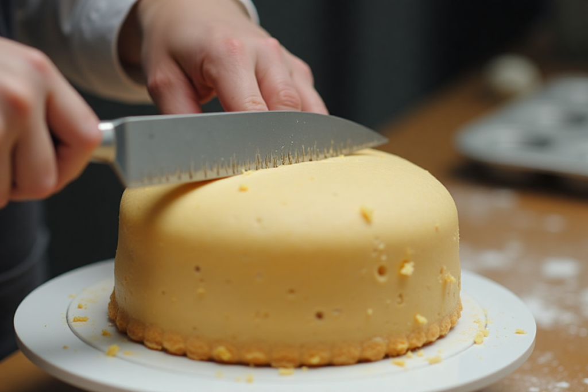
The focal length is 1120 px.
Input: The scalloped crust border located at (x=278, y=352): how long? Answer in millimeters.
Output: 193 millimeters.
Input: Distance of the knife handle located at (x=105, y=143) from the lens? Answer in millimeters.
Output: 621 millimeters.
Input: What does the cake located at (x=291, y=263) measure lengthwise? Answer in millimeters.
Output: 202 millimeters.
Input: Do you know how wide the knife located at (x=221, y=144) is? Answer in millimeters.
Output: 37 millimeters.
Input: Depth reading at the cake located at (x=291, y=263)? Answer in millimeters.
Output: 648 millimeters.
